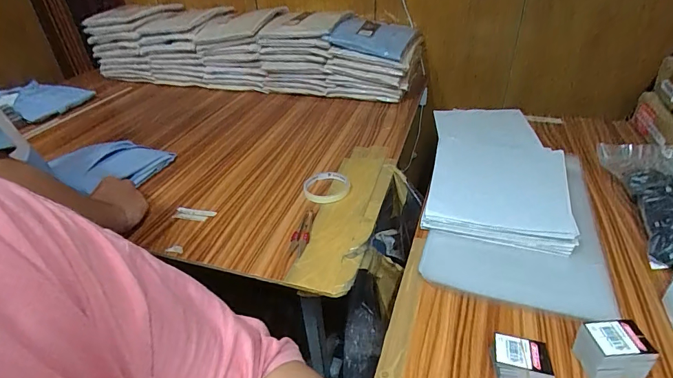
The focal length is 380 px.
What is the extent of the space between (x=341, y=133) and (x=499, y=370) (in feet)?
2.038

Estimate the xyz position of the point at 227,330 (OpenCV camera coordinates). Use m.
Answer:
(-0.079, 0.102, 0.275)

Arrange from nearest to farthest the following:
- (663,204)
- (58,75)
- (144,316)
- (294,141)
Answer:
(144,316) → (663,204) → (294,141) → (58,75)

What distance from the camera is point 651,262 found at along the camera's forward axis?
0.522 metres

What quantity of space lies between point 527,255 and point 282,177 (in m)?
0.450

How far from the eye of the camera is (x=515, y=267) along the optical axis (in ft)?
1.868

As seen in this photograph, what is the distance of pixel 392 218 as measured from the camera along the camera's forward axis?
0.840 m

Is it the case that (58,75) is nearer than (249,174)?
No

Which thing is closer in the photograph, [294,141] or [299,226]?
[299,226]

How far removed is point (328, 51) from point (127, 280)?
91.4 centimetres

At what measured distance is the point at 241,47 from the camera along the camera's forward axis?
1.089 metres

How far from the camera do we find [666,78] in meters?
0.777

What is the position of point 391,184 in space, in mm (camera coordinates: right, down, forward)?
(112, -9, 784)

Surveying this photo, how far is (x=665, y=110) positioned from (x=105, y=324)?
95.8cm

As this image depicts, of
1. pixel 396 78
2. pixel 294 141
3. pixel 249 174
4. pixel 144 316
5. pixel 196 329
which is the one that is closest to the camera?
pixel 144 316

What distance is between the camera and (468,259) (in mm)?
590

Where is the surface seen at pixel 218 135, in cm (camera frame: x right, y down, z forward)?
(-31.4, -14.4, 101.0)

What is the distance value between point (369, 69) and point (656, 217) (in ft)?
2.340

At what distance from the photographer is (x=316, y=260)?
1.868 feet

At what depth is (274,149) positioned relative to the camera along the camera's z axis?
34.53 inches

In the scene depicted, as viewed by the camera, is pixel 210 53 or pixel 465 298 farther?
pixel 210 53

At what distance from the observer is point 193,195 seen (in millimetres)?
735

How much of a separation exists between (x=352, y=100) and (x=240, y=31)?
369 mm
